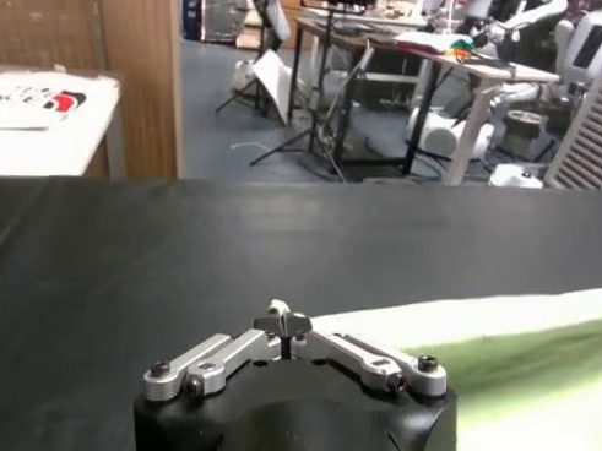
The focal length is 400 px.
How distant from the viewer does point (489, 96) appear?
1.745m

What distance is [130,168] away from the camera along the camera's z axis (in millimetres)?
1122

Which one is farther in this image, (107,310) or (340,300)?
(340,300)

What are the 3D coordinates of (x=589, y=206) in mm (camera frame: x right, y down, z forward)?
(429, -28, 637)

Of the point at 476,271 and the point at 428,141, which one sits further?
the point at 428,141

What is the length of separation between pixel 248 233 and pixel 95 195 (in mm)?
193

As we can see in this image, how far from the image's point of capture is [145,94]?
97.6cm

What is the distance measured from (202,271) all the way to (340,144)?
2.108 metres

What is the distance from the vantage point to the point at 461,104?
3245 mm

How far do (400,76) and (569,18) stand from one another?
1.980 m

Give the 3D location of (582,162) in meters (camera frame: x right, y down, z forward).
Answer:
(0.976, -0.219, 1.479)

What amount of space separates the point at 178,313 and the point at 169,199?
7.53 inches

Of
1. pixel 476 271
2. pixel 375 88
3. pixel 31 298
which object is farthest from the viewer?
pixel 375 88

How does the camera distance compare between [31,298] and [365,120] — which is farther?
[365,120]

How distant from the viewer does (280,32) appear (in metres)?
3.655

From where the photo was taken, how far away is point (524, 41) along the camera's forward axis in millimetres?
2711

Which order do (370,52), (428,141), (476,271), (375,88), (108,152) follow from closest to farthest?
(476,271) → (108,152) → (370,52) → (428,141) → (375,88)

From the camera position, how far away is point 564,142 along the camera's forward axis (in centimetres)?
157.4

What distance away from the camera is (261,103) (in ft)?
11.659

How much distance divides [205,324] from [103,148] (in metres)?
0.852

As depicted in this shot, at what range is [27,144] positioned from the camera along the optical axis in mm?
566

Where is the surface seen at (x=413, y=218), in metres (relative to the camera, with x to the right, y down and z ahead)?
(0.142, -0.009, 0.527)

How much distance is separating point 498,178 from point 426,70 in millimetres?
2015
